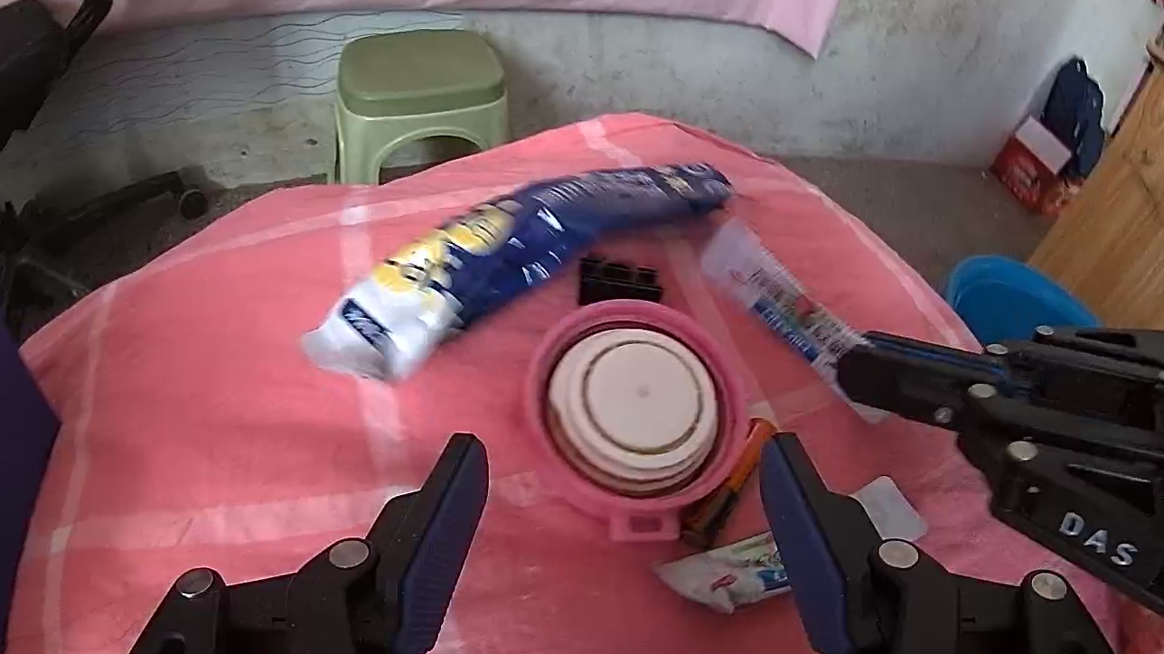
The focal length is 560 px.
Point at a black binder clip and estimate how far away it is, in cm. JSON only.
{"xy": [621, 279], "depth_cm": 16.2}
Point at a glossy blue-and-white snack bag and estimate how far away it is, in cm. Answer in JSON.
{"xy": [517, 255], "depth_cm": 14.1}
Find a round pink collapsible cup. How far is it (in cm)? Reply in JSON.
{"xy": [639, 408], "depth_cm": 12.5}
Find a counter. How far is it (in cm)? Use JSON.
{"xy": [192, 417], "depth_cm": 10.7}
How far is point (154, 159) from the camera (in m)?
0.70
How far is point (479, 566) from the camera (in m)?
0.11
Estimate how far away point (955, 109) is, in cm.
138.3
